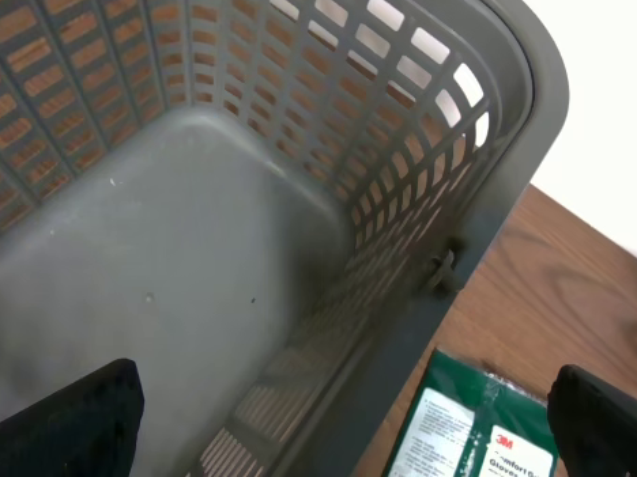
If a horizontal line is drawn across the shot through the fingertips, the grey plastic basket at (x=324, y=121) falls above it.
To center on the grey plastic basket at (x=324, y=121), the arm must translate left.
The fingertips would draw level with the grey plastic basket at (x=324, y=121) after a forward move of 0.312 m.
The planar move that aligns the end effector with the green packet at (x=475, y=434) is 0.117 m to the right and 0.269 m down.
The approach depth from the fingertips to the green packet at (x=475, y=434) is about 0.208 m.
